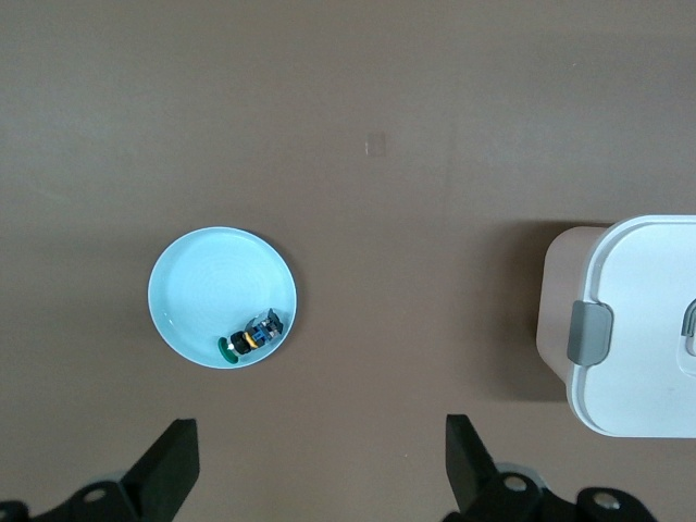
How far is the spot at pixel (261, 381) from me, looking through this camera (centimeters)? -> 56.8 centimeters.
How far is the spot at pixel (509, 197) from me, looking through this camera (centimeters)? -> 53.8 centimeters.
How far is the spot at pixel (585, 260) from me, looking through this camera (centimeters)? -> 41.2 centimeters.
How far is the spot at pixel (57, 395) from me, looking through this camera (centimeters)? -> 55.9 centimeters.
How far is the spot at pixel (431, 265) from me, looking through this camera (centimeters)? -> 55.0 centimeters.
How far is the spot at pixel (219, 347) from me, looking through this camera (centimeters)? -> 53.4 centimeters.
